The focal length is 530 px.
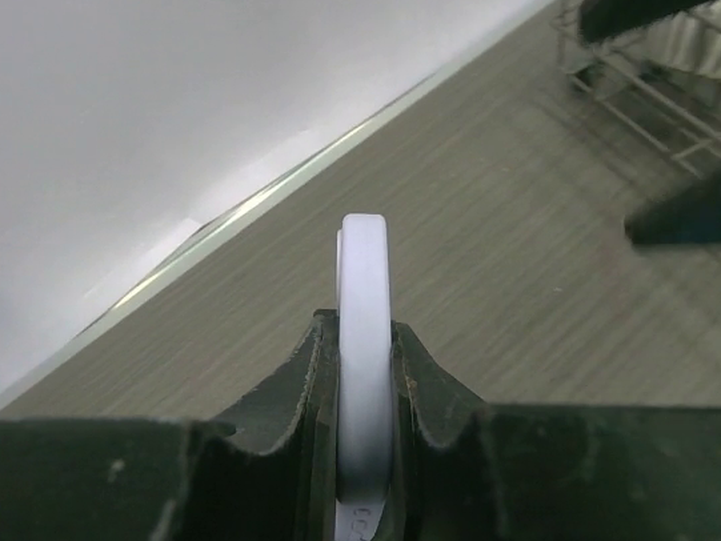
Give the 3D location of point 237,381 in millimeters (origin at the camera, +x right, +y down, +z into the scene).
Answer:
(-102, 93, 440)

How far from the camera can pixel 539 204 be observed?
452 millimetres

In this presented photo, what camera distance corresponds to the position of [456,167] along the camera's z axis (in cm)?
50.1

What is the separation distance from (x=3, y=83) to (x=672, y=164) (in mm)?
535

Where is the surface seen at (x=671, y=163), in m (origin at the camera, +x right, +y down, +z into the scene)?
(0.266, -0.092, 0.436)

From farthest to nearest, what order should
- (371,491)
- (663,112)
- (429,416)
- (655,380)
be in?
(663,112) > (655,380) > (371,491) > (429,416)

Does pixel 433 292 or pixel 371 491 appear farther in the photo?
pixel 433 292

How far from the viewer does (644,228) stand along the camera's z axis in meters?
0.129

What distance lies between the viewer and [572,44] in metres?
0.547

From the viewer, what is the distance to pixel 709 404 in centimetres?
33.1

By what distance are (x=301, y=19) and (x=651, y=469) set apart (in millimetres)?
532

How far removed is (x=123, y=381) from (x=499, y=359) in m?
0.329

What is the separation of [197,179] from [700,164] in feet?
1.528

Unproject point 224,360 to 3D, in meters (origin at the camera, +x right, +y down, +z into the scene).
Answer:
(-0.117, 0.078, 0.456)

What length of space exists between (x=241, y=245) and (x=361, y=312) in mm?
420

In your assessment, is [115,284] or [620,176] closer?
[620,176]

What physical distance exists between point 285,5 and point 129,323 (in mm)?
333

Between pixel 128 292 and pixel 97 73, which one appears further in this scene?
pixel 128 292

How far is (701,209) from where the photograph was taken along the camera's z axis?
11.6cm

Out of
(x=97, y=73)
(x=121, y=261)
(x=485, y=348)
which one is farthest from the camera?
(x=121, y=261)

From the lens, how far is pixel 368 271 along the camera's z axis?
128 mm

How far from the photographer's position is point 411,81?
61.5cm

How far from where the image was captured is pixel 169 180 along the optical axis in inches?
20.59
